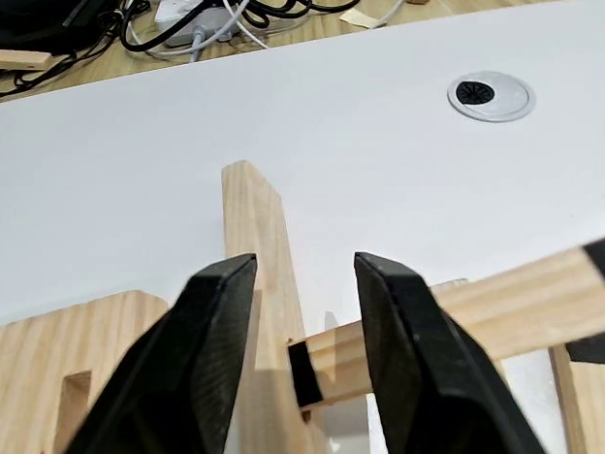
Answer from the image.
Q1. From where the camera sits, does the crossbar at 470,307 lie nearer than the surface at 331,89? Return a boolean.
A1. True

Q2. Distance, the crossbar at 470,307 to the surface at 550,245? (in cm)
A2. 9.4cm.

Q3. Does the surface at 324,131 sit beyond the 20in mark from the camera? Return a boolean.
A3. False

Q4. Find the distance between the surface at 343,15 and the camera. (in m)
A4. 0.331m.

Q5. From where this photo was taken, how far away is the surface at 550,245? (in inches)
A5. 5.8in.

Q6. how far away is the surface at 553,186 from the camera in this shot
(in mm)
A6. 167mm.

